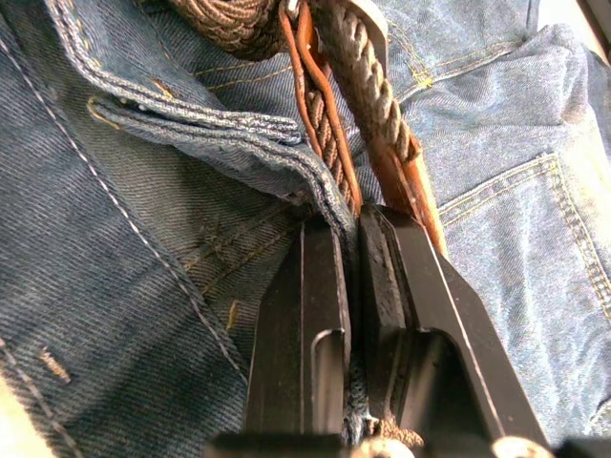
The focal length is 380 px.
Depth reading at the surface at column 197, row 433?
1. 52 mm
2. 80 mm
3. 123 mm
4. 189 mm
2

Depth reading at the surface at column 538, row 285?
1. 74 mm
2. 197 mm
3. 46 mm
4. 121 mm
2

Depth reading at the surface at column 308, row 247?
1. 146 mm
2. 74 mm
2

Depth reading at the surface at column 291, row 159?
1. 50 mm
2. 80 mm
2

